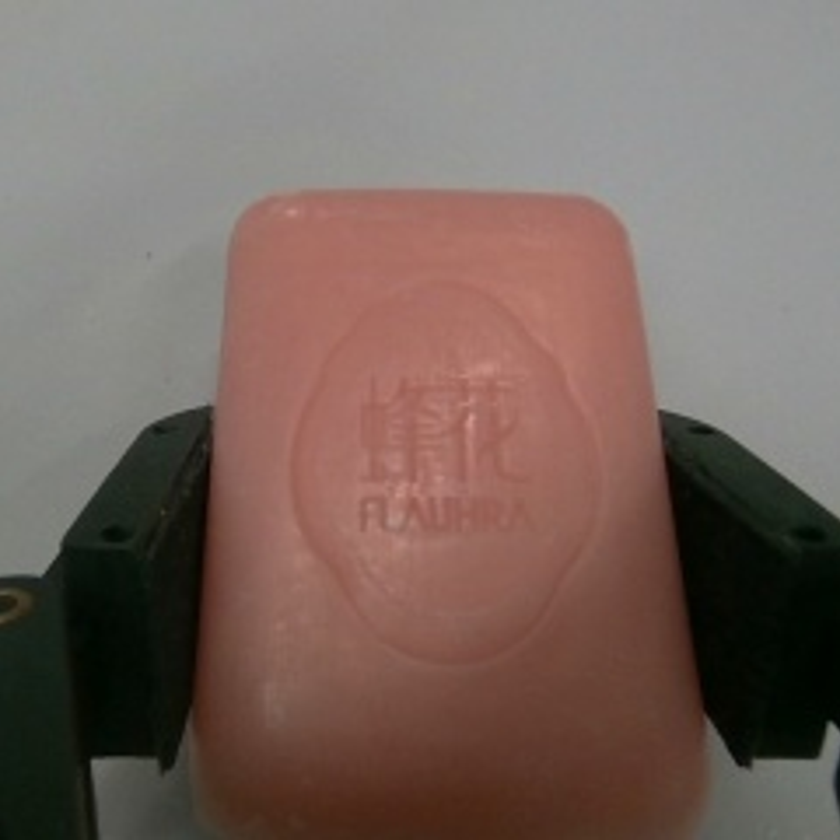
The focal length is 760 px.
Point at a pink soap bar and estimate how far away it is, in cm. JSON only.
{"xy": [449, 691], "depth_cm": 7.1}
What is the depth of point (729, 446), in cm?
8.5
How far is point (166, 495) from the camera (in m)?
0.076
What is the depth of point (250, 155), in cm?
13.4
